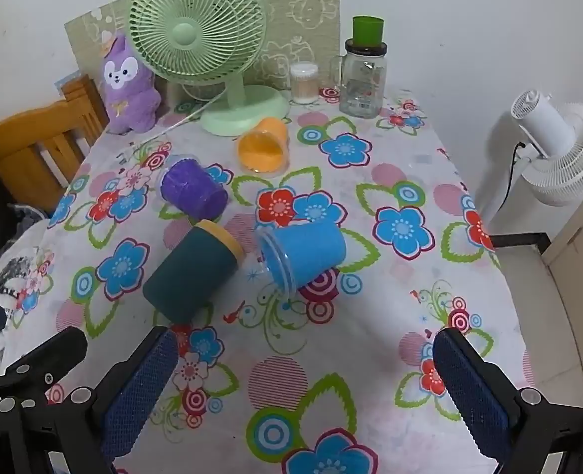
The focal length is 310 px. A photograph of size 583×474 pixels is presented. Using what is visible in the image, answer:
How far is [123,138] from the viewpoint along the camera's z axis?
57.2 cm

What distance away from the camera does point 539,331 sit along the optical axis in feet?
2.971

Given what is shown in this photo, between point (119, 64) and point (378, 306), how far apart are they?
63.7 cm

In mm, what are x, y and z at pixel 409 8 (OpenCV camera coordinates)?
(235, -470, 466)

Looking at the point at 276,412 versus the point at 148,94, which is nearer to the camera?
the point at 276,412

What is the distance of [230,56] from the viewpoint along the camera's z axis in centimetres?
37.6

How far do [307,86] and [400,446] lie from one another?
0.593 meters

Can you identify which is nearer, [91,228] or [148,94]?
[91,228]

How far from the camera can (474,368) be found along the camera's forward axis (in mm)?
75

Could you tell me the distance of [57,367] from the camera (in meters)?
0.102

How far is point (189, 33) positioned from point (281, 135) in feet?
0.665

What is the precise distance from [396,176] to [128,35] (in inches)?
18.83

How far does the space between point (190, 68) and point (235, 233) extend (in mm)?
258

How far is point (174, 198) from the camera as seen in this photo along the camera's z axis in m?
0.380

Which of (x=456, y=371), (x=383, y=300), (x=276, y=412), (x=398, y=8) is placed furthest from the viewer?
(x=398, y=8)

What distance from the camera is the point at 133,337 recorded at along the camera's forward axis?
0.313 m

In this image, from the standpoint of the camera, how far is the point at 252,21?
1.108 feet

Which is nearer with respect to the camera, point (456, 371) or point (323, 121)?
point (456, 371)

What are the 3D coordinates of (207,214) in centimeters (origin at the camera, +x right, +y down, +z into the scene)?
(-10.8, -2.9, 38.5)

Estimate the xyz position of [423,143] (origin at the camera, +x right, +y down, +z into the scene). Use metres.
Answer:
(0.229, -0.163, 0.484)

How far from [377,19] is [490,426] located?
550 millimetres

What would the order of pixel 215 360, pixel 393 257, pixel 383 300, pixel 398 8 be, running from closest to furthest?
pixel 215 360
pixel 383 300
pixel 393 257
pixel 398 8

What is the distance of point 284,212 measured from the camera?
407 mm
